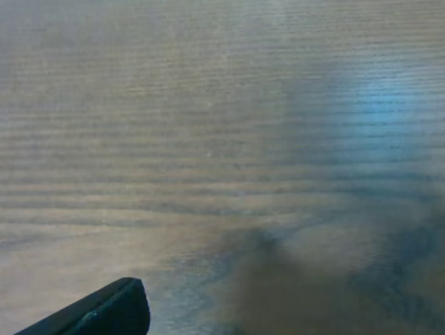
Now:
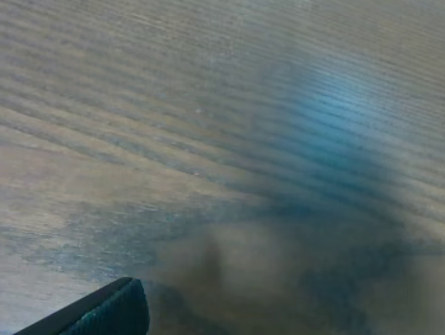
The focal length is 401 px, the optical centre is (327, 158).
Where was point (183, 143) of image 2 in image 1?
[204, 188]
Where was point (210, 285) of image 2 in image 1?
[263, 310]
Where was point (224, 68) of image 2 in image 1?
[221, 107]
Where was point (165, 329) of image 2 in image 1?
out of view
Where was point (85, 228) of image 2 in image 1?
hidden
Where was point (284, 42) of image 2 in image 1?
[269, 62]
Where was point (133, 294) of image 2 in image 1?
on the gripper
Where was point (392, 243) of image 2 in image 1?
[430, 218]
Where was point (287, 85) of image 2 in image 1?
[283, 101]
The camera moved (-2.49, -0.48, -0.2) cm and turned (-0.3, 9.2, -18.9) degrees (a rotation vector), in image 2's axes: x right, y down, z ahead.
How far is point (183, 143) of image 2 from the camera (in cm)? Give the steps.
Match in image 1: (204, 188)
Lens distortion: small
Corrected for the turn = (204, 188) rotated by (0.3, -9.2, 18.9) degrees = (127, 133)
Parallax in x = 127 - 183 = -56 px
Pixels from centre = 127 - 327 = -200 px
Depth = (focal length * move right - pixels from centre * move ahead) / parallax = (401 * (-2.49) - (-200) * (-0.2)) / (-56) = (-998.49 - 40) / (-56) = -1038.49 / (-56) = 18.5 cm
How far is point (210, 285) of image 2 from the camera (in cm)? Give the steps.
Match in image 1: (263, 310)
Lens distortion: small
Corrected for the turn = (263, 310) rotated by (0.3, -9.2, 18.9) degrees = (147, 274)
Parallax in x = 147 - 210 = -63 px
Pixels from centre = 147 - 327 = -180 px
Depth = (focal length * move right - pixels from centre * move ahead) / parallax = (401 * (-2.49) - (-180) * (-0.2)) / (-63) = (-998.49 - 36) / (-63) = -1034.49 / (-63) = 16.4 cm
